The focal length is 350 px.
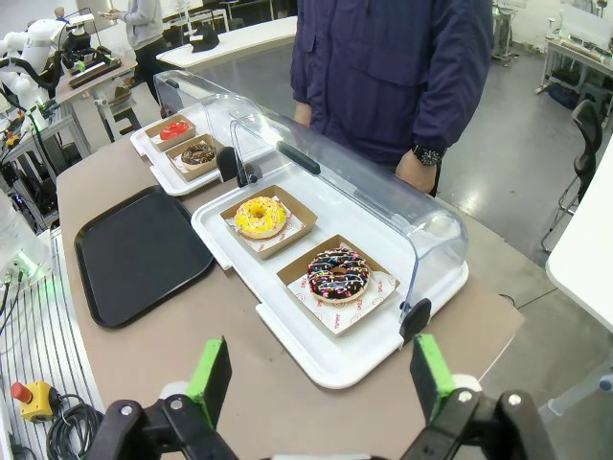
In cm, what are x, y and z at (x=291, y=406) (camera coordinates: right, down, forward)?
(-2.0, 22.1, 41.4)

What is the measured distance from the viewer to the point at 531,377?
1079mm

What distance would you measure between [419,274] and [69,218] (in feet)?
2.757

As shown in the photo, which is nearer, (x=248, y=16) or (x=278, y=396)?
(x=278, y=396)

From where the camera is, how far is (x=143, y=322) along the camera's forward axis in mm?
524

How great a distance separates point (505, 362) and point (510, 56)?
432.3cm

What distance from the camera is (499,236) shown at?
5.222 feet

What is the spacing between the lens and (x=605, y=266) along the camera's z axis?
0.462 metres

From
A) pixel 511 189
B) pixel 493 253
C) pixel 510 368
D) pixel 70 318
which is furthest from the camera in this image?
pixel 511 189

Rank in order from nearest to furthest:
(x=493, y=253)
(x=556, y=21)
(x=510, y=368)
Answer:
(x=510, y=368), (x=493, y=253), (x=556, y=21)

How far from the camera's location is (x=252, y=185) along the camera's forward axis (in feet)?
2.353

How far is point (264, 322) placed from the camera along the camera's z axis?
50.8 cm

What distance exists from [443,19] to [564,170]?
6.858 feet

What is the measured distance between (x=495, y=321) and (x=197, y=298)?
47.8cm

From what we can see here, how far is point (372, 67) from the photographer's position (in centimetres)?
64.8

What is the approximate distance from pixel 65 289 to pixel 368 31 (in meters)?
0.964

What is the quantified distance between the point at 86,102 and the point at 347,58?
68.65 inches

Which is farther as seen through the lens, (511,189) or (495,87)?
(495,87)

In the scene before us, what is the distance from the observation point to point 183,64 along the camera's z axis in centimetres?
157.0

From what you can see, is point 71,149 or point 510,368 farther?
point 71,149

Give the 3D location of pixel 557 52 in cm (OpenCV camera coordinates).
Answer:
(267.7, -197.0, 259.8)

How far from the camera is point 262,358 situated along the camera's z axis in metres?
0.466

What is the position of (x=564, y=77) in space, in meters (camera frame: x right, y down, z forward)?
(2.846, -1.765, 2.758)
